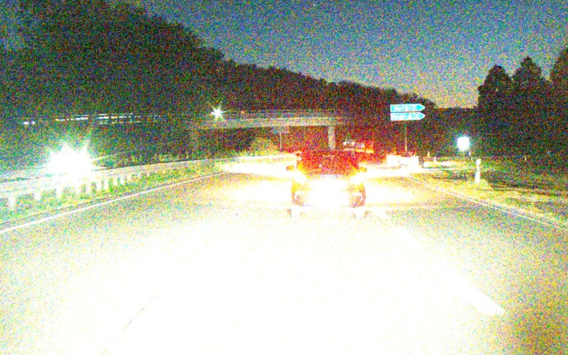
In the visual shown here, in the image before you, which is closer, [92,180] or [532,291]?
[532,291]

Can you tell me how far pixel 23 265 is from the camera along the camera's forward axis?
1185 centimetres

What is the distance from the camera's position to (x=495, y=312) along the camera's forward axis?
8.88 meters

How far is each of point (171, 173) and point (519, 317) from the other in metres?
36.1

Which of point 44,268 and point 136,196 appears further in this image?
point 136,196

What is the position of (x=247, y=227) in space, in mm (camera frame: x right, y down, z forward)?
(-699, 919, 17763)

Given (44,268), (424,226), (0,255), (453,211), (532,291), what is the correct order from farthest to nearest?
(453,211), (424,226), (0,255), (44,268), (532,291)

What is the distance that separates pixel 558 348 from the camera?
731cm

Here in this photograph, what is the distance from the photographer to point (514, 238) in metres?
16.4

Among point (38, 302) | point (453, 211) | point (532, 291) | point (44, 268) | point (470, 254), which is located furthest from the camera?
point (453, 211)

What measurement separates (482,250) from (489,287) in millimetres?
3991

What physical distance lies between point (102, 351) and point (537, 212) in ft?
54.5

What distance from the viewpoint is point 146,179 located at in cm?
3787

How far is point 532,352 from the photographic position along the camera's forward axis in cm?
715

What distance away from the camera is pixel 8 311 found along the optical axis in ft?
28.8

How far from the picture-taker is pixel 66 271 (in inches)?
450

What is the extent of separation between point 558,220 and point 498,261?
25.8 ft

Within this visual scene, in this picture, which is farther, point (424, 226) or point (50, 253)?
point (424, 226)

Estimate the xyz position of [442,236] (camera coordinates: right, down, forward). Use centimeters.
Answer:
(284, 101, 1653)

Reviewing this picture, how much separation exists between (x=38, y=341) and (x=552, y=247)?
378 inches

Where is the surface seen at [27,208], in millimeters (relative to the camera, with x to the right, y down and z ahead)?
(-6145, 713, 22286)

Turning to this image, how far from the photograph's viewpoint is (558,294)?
32.4 ft

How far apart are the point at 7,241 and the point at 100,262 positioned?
10.6 ft
